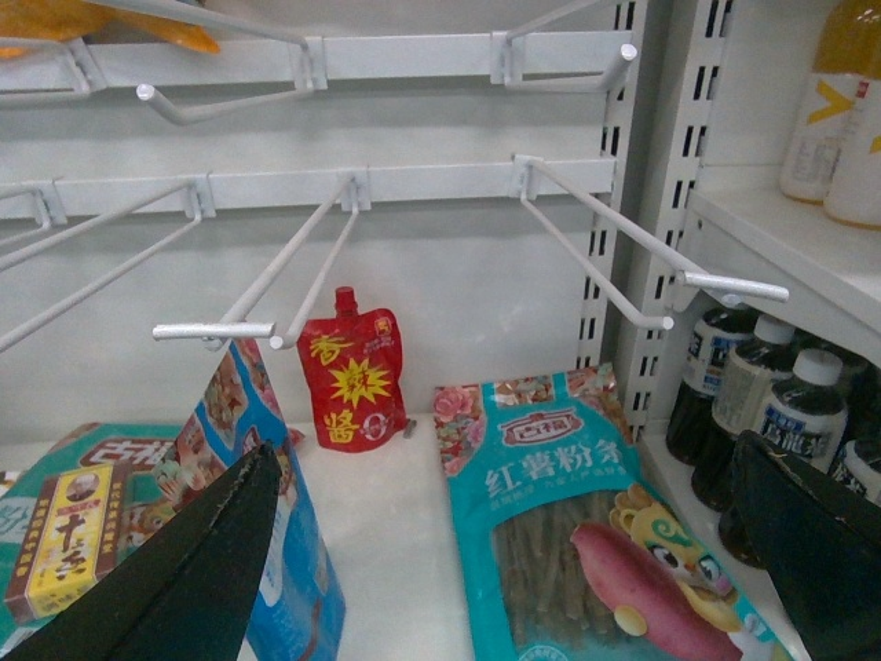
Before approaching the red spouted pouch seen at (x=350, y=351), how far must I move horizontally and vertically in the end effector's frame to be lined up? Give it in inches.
4.1 in to the left, 8.0 in down
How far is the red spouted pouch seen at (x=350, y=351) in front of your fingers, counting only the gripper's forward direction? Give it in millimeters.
about 374 mm
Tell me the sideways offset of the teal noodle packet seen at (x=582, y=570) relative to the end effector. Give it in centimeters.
8.4 cm to the right
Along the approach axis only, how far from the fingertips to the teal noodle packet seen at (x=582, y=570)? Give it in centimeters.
about 18.0 cm
